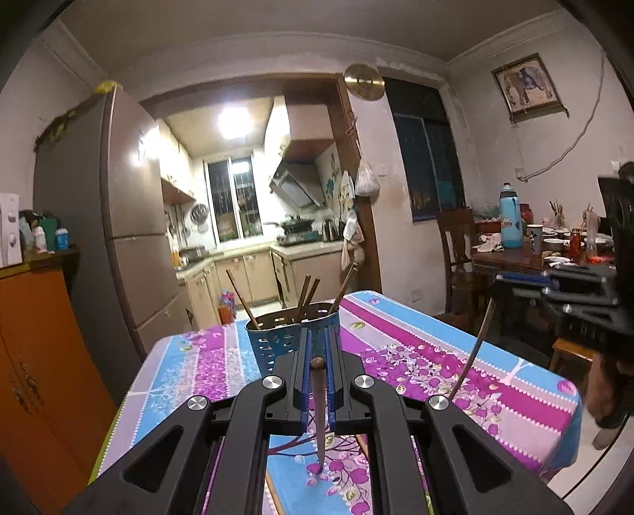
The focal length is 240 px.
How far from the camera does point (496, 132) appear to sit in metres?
1.51

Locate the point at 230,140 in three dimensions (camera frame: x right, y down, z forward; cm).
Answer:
(-116.4, -177.8, 284.8)

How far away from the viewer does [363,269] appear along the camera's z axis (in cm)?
182.7

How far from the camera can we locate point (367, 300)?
0.79m

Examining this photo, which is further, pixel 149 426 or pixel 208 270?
pixel 208 270

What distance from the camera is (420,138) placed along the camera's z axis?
1.77 meters

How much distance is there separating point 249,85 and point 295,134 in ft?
1.79

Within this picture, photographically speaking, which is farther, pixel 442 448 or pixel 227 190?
pixel 227 190

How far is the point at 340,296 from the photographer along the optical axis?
0.37 metres

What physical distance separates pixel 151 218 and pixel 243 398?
1247 mm

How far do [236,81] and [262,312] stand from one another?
2.53m

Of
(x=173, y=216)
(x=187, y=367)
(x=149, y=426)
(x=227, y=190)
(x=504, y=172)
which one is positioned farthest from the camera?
(x=227, y=190)

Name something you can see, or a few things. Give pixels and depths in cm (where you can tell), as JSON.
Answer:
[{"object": "blue perforated utensil holder", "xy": [293, 337]}, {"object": "cluttered side table", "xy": [535, 258]}, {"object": "brown chopstick", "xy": [319, 412]}, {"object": "wooden chair", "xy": [456, 254], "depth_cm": 184.0}]

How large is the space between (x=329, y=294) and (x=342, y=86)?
164.4 cm

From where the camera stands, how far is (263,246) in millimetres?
3180

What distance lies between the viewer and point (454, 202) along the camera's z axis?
2.01m

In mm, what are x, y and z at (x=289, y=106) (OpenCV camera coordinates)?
(-210, -1309, 1625)

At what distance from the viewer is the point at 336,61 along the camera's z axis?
54.63 inches
